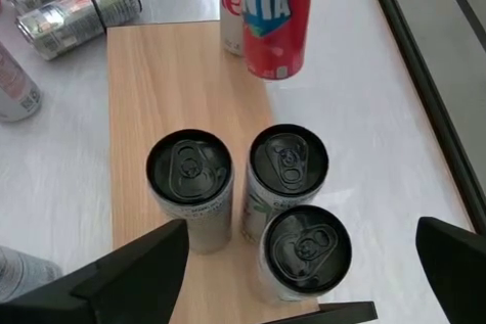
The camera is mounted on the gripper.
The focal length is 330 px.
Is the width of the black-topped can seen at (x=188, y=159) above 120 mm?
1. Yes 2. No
2

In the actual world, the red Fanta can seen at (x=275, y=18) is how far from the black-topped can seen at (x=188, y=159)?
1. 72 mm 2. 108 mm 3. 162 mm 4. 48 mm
3

